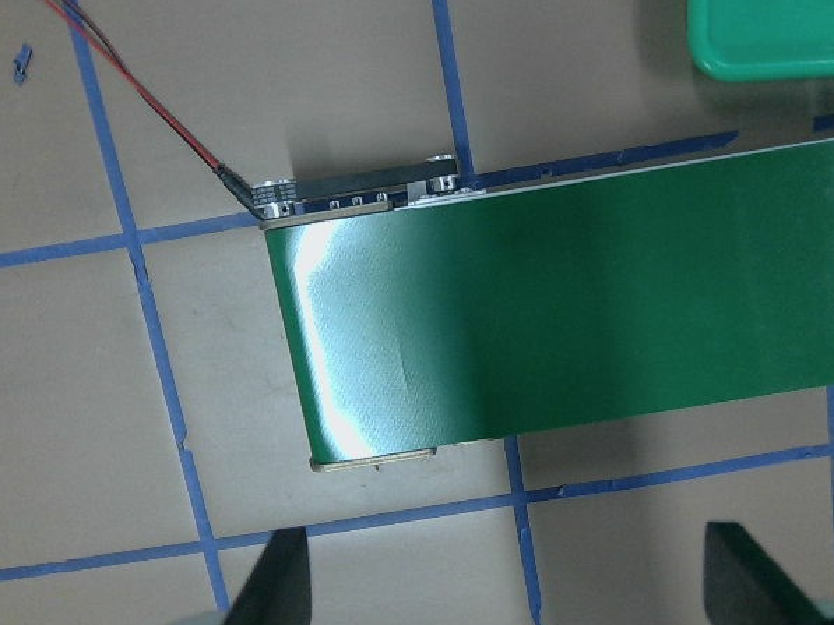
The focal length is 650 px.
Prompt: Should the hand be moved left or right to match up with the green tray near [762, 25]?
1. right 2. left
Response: 1

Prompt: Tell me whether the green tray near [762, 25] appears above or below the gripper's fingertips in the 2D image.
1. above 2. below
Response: 1

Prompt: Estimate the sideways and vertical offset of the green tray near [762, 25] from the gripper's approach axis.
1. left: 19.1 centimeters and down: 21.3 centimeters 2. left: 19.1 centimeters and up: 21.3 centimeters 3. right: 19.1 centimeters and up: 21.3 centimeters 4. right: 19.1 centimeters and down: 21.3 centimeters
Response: 3

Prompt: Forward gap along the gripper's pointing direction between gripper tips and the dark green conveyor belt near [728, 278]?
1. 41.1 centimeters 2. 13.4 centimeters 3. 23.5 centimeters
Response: 3

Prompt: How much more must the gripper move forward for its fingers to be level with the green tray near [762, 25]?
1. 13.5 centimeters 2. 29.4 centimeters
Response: 2

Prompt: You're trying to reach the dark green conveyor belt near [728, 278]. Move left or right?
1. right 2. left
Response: 1

